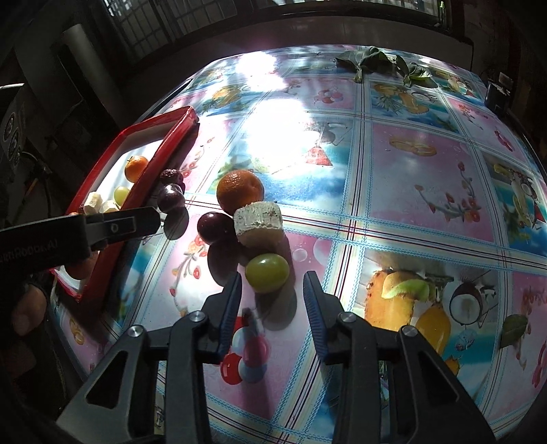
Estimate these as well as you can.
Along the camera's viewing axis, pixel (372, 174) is 15.8 cm out.
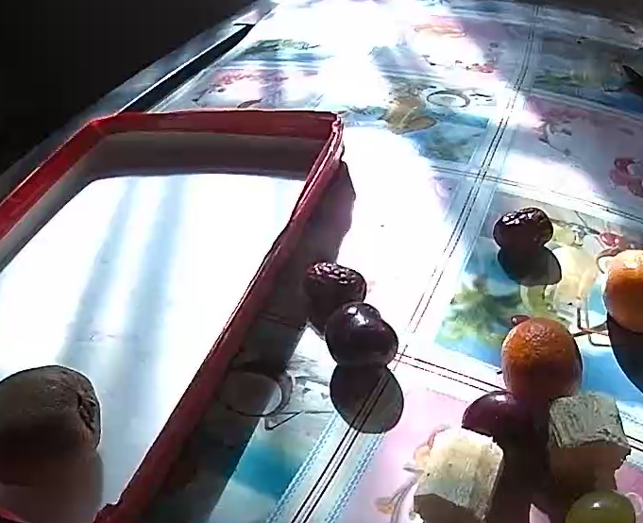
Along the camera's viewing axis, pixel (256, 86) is 49.5 cm out.
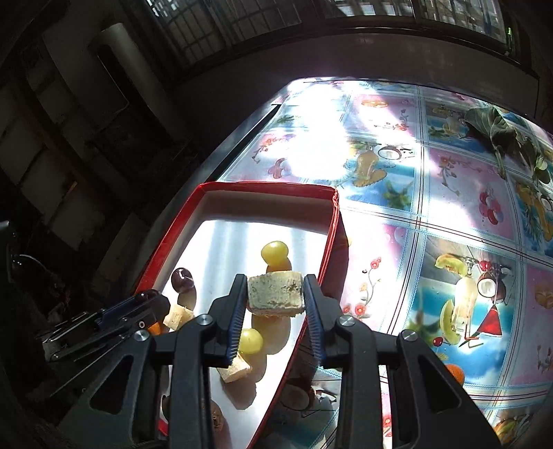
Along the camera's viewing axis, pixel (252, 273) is 21.3 cm out.
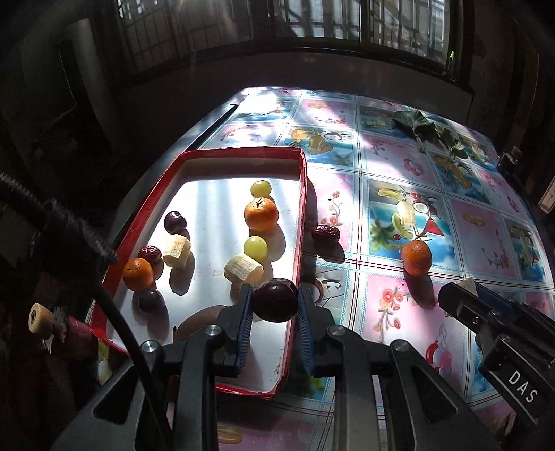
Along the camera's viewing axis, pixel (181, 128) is 137.0 cm out.
